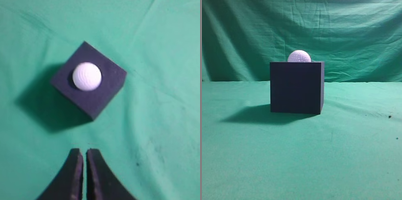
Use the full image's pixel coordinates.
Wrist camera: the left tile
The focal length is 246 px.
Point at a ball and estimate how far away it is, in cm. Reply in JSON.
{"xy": [87, 76], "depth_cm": 34.3}
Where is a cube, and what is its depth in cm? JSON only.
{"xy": [108, 86], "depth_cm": 35.2}
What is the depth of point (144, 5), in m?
0.46
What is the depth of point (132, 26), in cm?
45.6
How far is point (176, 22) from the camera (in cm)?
44.8
